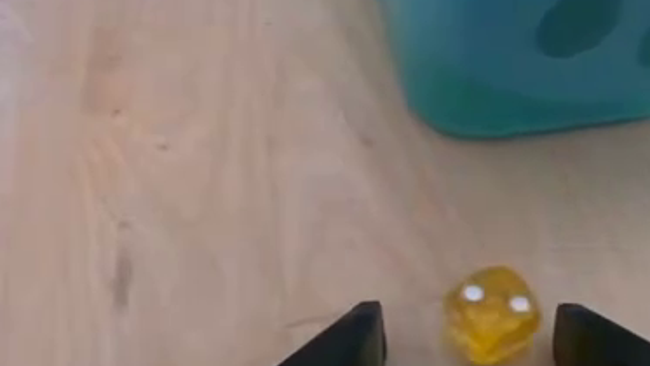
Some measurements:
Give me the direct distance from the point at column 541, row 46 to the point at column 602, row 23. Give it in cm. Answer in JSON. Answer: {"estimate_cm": 1.3}
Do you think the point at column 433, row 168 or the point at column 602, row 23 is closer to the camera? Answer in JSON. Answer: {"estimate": "point at column 602, row 23"}
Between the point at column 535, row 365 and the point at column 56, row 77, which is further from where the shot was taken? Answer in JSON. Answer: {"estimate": "point at column 56, row 77"}
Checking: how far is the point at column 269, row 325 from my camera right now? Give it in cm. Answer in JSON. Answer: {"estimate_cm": 11.8}
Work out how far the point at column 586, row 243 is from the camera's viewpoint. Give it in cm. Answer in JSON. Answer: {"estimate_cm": 12.2}
